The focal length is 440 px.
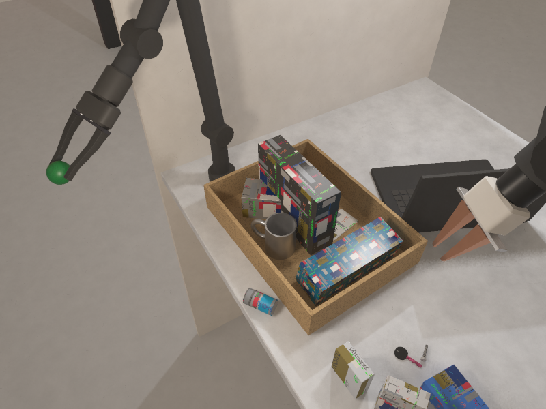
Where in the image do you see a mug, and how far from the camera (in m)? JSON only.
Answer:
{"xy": [280, 228], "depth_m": 0.960}

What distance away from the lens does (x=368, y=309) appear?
863 mm

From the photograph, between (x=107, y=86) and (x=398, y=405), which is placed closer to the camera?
(x=398, y=405)

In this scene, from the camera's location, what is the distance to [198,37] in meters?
0.802

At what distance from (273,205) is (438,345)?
0.436 meters

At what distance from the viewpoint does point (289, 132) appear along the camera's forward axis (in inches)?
49.17

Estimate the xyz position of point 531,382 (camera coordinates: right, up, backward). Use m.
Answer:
(0.454, -0.313, -0.765)

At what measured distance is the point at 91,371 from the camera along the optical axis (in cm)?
169.6

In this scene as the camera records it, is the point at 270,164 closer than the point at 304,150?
Yes

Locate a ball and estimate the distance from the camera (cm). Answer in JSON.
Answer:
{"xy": [57, 172], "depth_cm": 75.3}

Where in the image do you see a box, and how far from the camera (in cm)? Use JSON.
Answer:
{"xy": [347, 260], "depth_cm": 85.3}

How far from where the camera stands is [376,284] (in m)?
0.868

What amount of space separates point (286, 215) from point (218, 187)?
0.626 ft

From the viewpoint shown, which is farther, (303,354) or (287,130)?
(287,130)

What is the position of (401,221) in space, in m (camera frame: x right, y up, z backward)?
(0.272, -0.037, -0.920)

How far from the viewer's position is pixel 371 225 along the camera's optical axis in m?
0.908

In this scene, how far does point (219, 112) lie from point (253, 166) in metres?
0.162

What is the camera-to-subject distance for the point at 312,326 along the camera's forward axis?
80.8 centimetres

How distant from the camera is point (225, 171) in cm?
107.4

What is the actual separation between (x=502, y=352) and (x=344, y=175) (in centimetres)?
48.2
